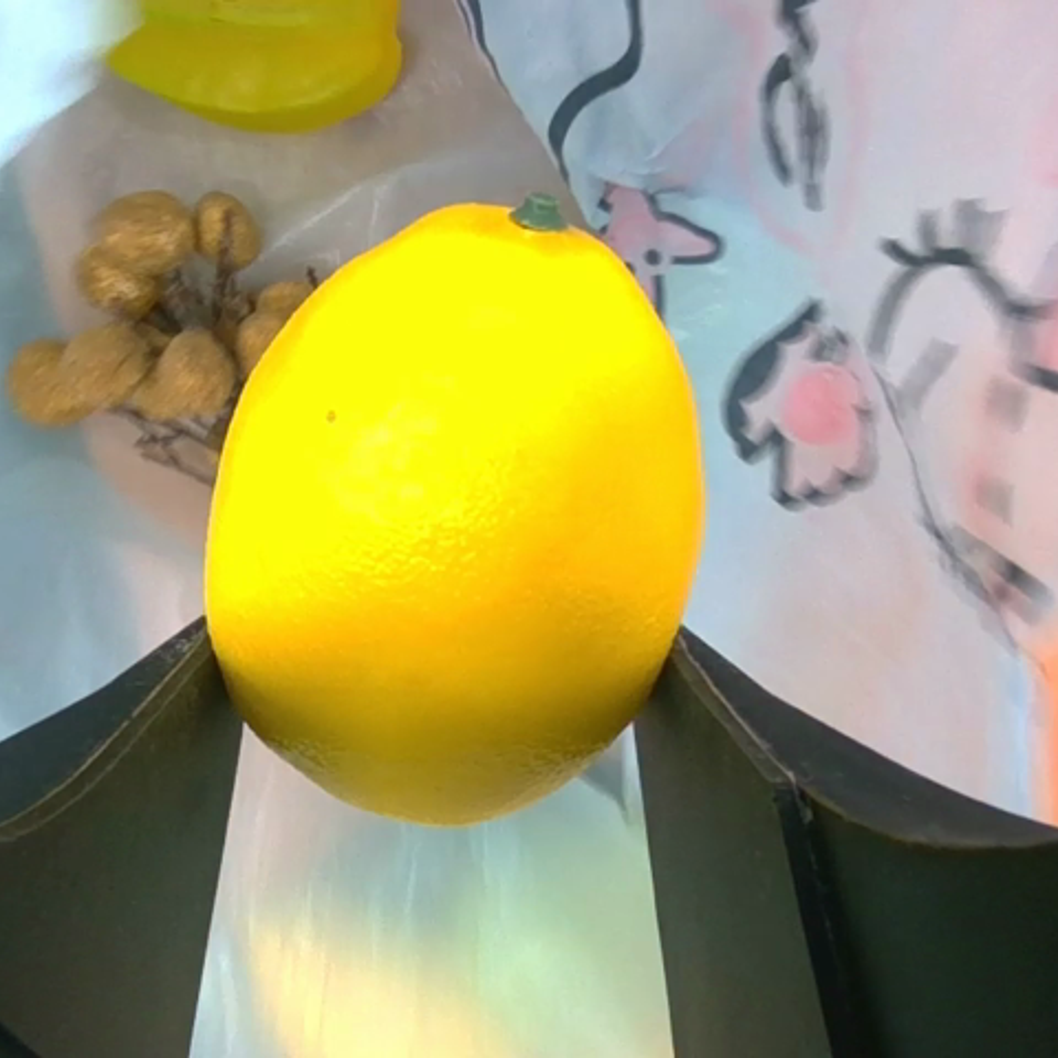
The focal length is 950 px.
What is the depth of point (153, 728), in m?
0.102
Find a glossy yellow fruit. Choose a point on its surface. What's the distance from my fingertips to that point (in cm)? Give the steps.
Where the fingertips would meet: pixel (429, 635), depth ≈ 14.9 cm
Glossy yellow fruit: pixel (461, 497), depth ≈ 10.8 cm
Forward = object depth - fingertip depth = 10.8 - 14.9 = -4.1 cm
Right of the fingertips ≈ 0.4 cm
Down from the fingertips ≈ -2.0 cm
Straight-line distance = √(forward² + right² + down²) = √((-4.1)² + 0.4² + (-2.0)²) = 4.6 cm
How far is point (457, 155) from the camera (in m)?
0.292
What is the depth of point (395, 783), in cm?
12.5
